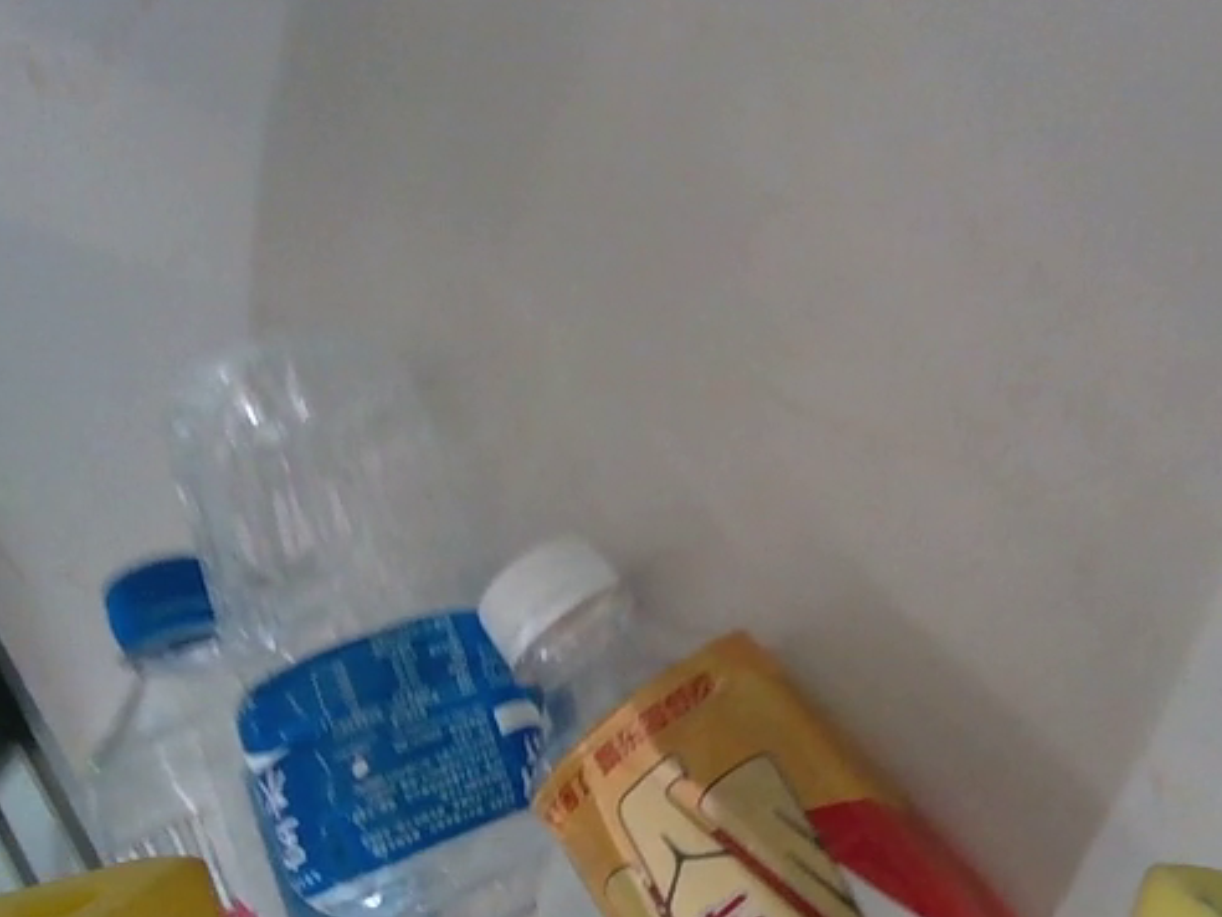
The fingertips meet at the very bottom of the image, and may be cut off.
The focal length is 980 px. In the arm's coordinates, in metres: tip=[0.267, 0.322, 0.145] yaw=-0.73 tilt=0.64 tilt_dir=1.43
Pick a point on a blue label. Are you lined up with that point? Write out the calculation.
Blue label: at (408, 731)
Spot straight below the gripper: (867, 767)
Error right in the image: about -0.089 m
Error up in the image: about 0.004 m
Image right, in the arm's axes = (cos(yaw), sin(yaw)) = (cos(-0.73), sin(-0.73)) = (0.745, -0.667)
Image up, in the arm's axes = (-sin(yaw), cos(yaw)) = (0.667, 0.745)
Move = error right * image right + error up * image up = -0.089 * (0.745, -0.667) + 0.004 * (0.667, 0.745) = (-0.064, 0.062) m
Target = tip + move = (0.267, 0.322) + (-0.064, 0.062) = (0.203, 0.384) m
Distance to move = sqrt((-0.064)^2 + 0.062^2) = 0.089 m
Lined up (within 0.02 m)? 0.089 >= 0.02, so no
